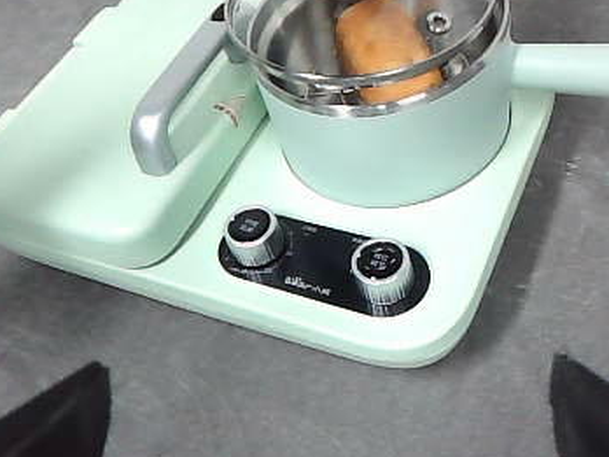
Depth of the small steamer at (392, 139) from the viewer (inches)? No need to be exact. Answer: 17 inches
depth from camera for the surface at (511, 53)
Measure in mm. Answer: 443 millimeters
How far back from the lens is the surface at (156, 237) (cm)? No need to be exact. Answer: 48 centimeters
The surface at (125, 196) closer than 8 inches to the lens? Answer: no
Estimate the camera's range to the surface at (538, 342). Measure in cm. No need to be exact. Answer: 46 centimeters
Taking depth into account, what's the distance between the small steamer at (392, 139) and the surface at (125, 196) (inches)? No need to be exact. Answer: 7 inches
